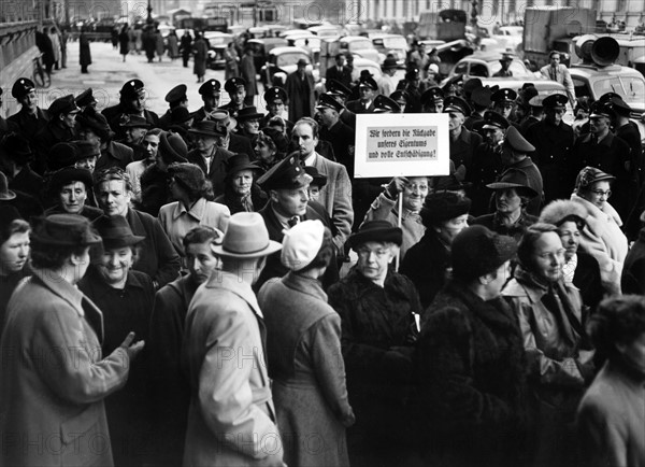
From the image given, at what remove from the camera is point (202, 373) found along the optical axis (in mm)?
4250

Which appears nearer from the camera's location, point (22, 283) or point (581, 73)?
point (22, 283)

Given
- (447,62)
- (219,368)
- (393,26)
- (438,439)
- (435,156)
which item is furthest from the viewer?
(393,26)

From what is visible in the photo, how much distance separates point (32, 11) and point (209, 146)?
17.3 meters

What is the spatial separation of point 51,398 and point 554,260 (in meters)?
2.52

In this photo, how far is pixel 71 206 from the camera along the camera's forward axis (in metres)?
5.56

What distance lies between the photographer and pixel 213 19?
5569 centimetres

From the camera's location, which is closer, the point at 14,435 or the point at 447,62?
the point at 14,435

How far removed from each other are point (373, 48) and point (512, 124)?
884 inches

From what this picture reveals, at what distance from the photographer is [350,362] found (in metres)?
4.97

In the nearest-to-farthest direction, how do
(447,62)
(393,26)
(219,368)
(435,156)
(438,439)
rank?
(219,368) < (438,439) < (435,156) < (447,62) < (393,26)

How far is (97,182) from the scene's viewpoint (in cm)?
564

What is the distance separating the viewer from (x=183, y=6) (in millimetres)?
62688

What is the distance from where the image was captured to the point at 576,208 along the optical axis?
18.7ft

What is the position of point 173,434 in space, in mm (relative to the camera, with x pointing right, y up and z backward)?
(-781, -1052, -5168)

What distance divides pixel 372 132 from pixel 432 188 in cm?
141

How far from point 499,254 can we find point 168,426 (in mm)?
1946

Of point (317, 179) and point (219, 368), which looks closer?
point (219, 368)

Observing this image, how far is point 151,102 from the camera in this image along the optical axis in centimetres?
1845

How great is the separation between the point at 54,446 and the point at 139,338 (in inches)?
31.6

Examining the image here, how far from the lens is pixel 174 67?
1249 inches

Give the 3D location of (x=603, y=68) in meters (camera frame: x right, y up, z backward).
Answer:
(4.88, 2.87, -17.11)

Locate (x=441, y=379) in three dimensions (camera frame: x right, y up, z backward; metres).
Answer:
(0.55, -0.68, -4.60)
